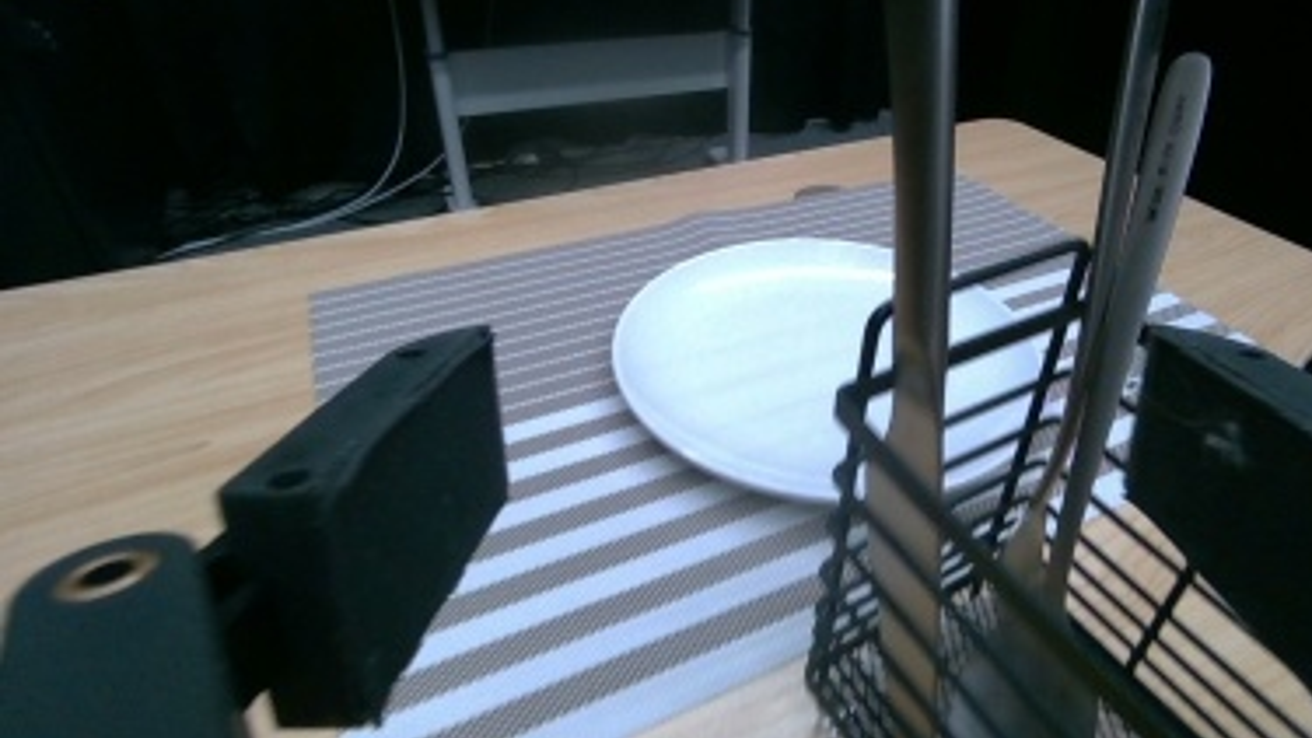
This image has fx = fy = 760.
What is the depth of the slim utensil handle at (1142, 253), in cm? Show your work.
Real size: about 12.7 cm
Endpoints: (1054, 584), (1195, 54)
Size in the image = sqrt((1195 - 1054)^2 + (584 - 54)^2) = 548 px
Depth = focal length * real size / size in the image = 760 * 12.7 / 548 = 17.6 cm
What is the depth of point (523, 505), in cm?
29.6
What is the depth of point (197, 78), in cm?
168.4
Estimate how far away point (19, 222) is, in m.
1.135
